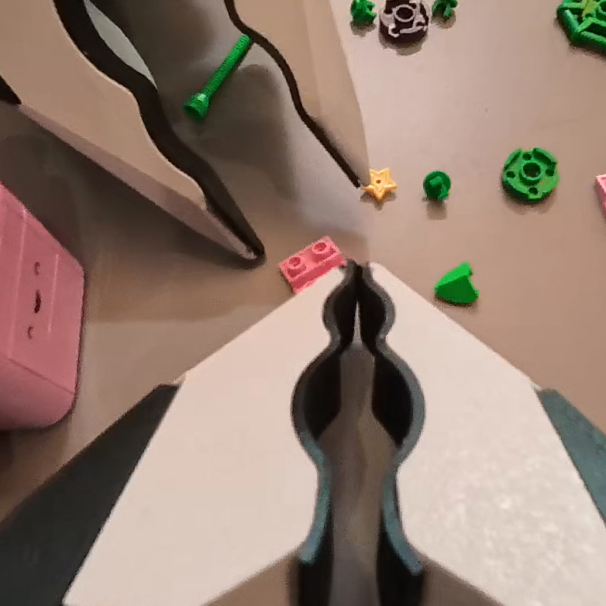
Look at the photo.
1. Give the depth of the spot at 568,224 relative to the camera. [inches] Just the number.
6.7
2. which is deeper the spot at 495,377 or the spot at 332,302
spot at 332,302
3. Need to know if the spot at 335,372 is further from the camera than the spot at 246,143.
Nope.
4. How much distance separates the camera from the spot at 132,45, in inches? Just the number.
7.6
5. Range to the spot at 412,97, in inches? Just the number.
7.5
